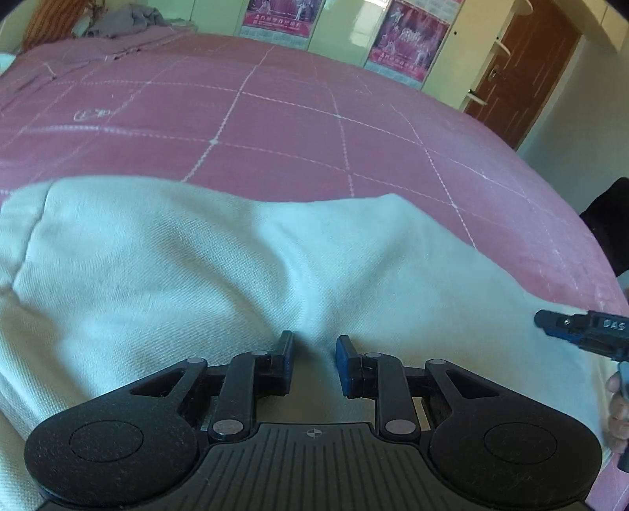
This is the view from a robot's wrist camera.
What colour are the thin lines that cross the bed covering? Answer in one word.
White
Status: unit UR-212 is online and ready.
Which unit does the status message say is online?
The unit that is online is UR-212.
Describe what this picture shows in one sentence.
A black gripper is held over a pale cloth spread on a pink bed, with another dark gripper and a hand at the right edge and posters and a brown door in the background.
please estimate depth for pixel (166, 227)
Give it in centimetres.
14.6
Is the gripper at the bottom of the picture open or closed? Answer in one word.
Open
